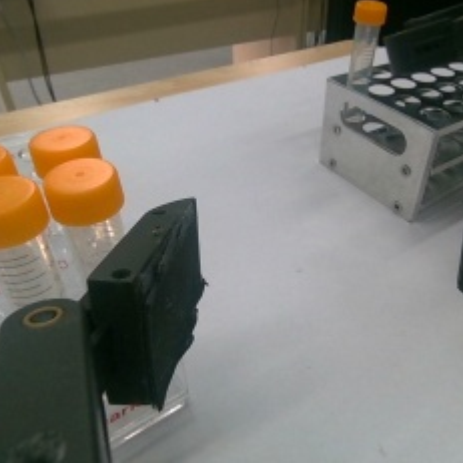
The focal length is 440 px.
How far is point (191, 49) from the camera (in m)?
1.63
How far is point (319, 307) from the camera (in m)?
0.25
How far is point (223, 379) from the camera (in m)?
0.21
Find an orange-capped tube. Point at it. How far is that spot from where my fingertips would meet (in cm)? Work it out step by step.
Where the fingertips would meet: at (325, 229), depth ~ 11.2 cm
Orange-capped tube: at (67, 143), depth ~ 14.0 cm
Ahead = object depth - fingertip depth = 14.0 - 11.2 = 2.8 cm
Right of the fingertips ~ -8.1 cm
Down from the fingertips ~ -2.7 cm
Straight-line distance = sqrt(ahead**2 + right**2 + down**2) = sqrt(2.8**2 + (-8.1)**2 + (-2.7)**2) = 9.0 cm
